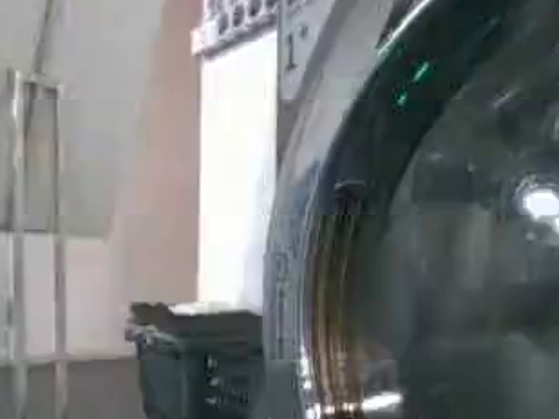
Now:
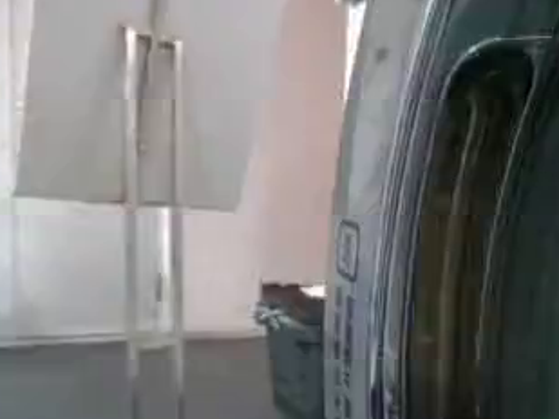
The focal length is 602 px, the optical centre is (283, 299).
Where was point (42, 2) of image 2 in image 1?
out of view
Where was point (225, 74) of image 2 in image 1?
[100, 117]
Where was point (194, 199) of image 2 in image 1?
[74, 229]
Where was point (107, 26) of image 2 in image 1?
out of view
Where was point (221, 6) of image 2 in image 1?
[98, 57]
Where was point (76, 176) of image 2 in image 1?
out of view
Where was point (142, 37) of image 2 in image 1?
[28, 83]
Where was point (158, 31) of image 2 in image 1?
[43, 78]
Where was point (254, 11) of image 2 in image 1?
[126, 63]
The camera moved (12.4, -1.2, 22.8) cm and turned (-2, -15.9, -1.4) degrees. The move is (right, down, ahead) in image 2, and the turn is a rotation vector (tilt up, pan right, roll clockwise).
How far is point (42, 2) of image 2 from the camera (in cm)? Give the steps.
Same point in image 1: out of view, so can't triangulate
Estimated depth ≈ 119.9 cm
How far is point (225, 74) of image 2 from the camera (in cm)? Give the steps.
Same point in image 1: (100, 117)
Lens distortion: small
Without the rotation = (100, 117) rotated by (2, 15.9, 1.4) degrees = (276, 100)
Disparity in x = 276 − 225 = 51 px
Pixels from centre = 276 − 283 = -7 px
Depth = (focal length × move right − pixels from centre × move ahead) / disparity = (602 × 12.4 − (-7) × 22.8) / 51 = (7464.8 − (-159.6)) / 51 = 7624.4 / 51 = 149.5 cm
